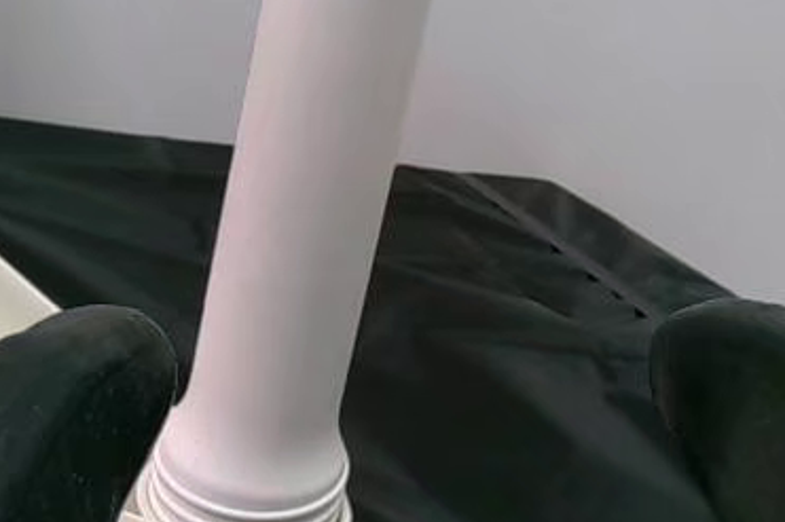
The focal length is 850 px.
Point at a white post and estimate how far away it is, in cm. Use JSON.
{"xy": [250, 461], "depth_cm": 19.9}
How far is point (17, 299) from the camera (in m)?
0.312
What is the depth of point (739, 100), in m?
0.796
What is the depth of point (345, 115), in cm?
18.0
